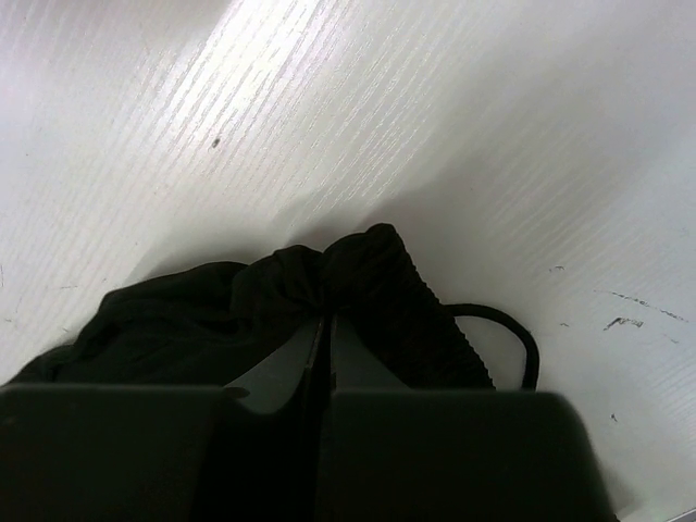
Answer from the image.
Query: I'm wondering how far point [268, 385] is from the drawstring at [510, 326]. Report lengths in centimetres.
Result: 12.9
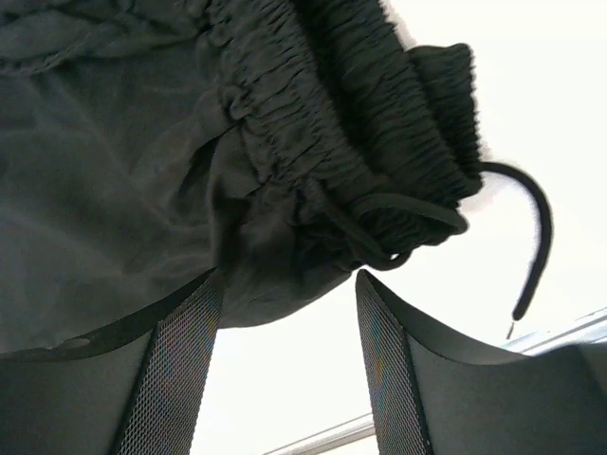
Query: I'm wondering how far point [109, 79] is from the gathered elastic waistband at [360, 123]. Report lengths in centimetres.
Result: 11.3
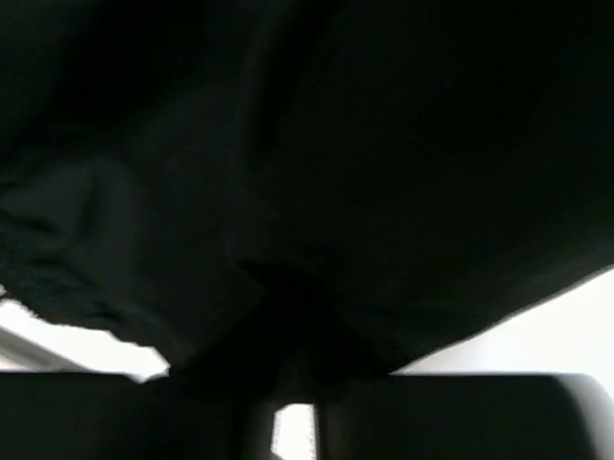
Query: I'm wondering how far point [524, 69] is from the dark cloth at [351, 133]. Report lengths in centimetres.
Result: 4.5
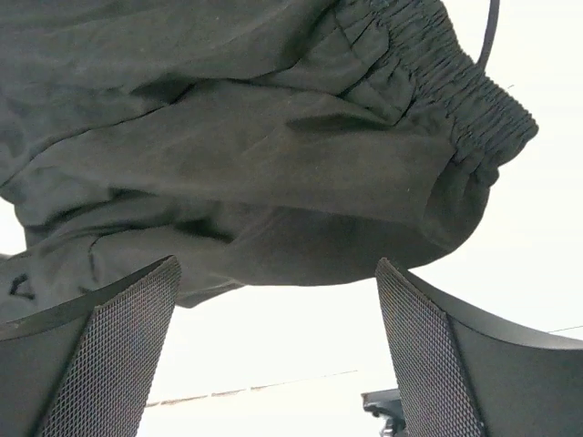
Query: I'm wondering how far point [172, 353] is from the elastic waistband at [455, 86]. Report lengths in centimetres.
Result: 35.4
